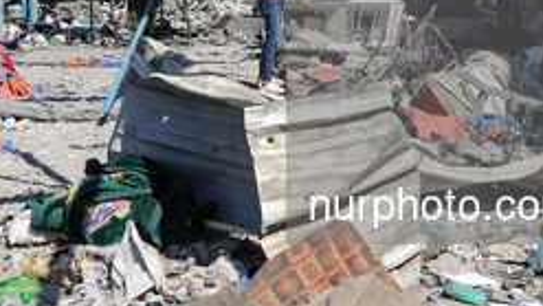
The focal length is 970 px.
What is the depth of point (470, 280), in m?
4.773
